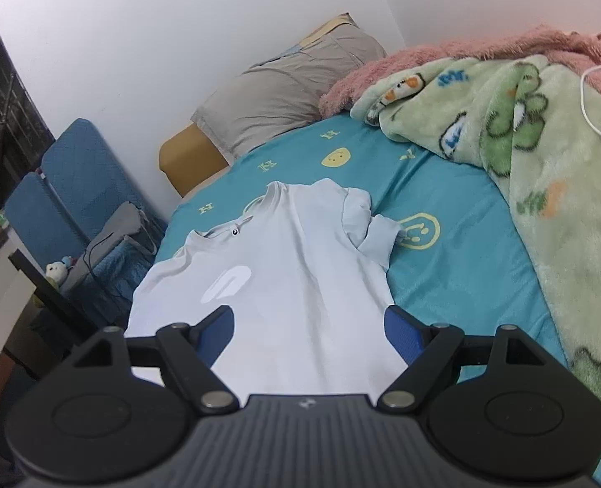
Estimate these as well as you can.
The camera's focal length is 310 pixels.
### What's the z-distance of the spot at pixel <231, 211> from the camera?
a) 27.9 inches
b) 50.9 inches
a

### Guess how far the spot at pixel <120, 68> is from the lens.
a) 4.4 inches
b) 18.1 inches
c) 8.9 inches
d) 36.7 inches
d

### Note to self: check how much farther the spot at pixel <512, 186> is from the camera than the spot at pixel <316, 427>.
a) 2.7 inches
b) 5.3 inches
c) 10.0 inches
c

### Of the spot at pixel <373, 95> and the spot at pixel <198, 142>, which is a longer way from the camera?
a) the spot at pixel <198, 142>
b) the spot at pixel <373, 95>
a

